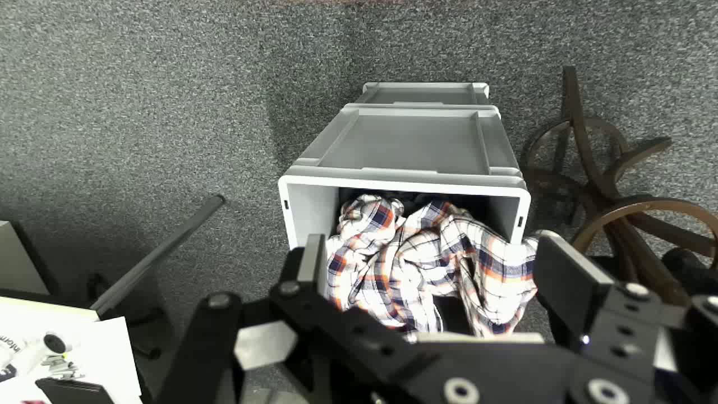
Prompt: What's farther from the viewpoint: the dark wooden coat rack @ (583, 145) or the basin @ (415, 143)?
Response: the dark wooden coat rack

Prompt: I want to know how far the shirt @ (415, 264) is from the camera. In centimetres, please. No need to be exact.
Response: 81 centimetres

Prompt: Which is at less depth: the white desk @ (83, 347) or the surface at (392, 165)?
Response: the surface at (392, 165)

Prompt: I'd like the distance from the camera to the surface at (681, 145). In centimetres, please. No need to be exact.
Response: 115 centimetres

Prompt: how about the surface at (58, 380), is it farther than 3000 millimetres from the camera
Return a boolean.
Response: false

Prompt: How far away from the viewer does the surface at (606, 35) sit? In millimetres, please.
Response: 1063 millimetres

